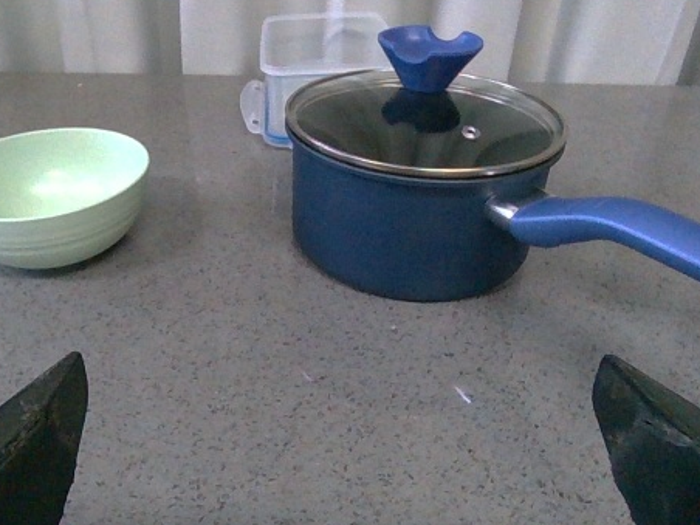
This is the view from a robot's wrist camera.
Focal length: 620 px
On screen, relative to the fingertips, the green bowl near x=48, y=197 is higher.
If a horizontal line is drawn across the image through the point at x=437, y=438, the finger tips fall above it.
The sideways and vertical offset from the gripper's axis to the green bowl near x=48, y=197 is 17.5 centimeters left and 13.2 centimeters down.
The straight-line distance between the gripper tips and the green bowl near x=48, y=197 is 39.0 centimeters.
